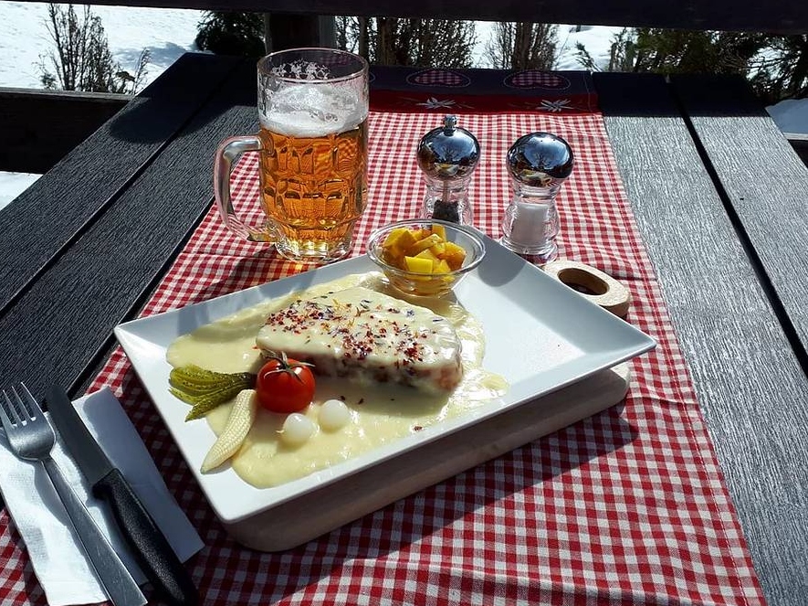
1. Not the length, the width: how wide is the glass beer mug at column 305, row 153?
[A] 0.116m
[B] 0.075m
[A] 0.116m
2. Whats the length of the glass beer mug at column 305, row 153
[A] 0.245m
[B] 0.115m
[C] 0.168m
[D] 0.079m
[C] 0.168m
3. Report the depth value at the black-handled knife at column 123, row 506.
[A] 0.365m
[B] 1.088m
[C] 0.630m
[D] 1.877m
[C] 0.630m
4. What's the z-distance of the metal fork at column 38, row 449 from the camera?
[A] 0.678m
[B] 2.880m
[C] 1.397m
[A] 0.678m
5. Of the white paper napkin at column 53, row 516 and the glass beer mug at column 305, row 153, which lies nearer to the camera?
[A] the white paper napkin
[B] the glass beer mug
[A] the white paper napkin
